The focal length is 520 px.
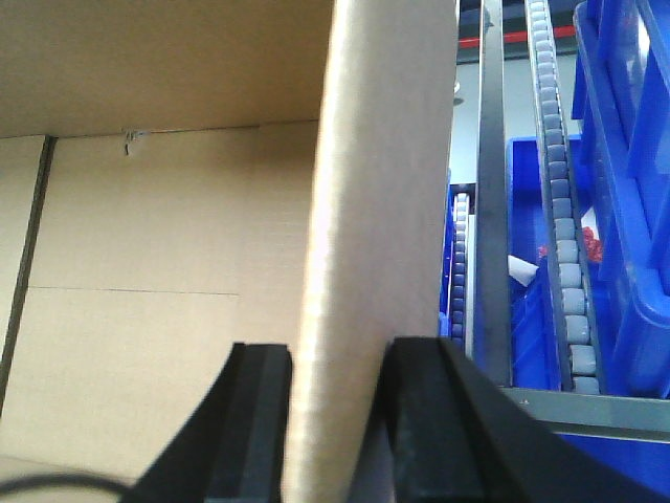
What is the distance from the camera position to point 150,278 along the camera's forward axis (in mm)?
378

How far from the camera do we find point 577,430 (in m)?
0.43

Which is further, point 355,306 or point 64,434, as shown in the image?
point 64,434

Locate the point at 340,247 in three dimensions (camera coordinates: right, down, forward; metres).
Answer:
(0.001, 0.002, 0.090)

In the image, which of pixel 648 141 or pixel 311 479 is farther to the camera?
pixel 648 141

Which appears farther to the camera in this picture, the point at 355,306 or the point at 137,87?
the point at 137,87

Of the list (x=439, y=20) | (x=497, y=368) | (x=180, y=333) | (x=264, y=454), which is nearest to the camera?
(x=264, y=454)

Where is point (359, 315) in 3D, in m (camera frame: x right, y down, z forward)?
(0.004, 0.015, 0.095)

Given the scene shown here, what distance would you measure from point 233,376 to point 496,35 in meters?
0.80

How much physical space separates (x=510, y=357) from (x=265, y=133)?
287 millimetres

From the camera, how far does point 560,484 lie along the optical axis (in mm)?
65

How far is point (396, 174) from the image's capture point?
0.388ft

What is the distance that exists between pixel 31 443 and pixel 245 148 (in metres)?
0.26

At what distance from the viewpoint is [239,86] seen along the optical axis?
0.33 meters

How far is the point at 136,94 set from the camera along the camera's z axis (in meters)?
0.35

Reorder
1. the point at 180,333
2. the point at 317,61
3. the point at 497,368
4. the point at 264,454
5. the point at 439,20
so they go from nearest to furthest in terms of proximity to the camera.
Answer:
the point at 264,454
the point at 439,20
the point at 317,61
the point at 180,333
the point at 497,368

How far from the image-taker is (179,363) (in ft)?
1.16

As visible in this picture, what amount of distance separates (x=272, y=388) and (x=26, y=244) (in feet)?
1.32

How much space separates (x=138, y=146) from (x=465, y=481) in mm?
393

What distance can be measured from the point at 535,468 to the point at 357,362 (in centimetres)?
3.5

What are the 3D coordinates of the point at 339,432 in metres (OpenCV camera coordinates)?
(0.001, 0.033, 0.089)

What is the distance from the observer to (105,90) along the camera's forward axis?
1.150 feet

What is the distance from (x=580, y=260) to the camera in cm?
55.9
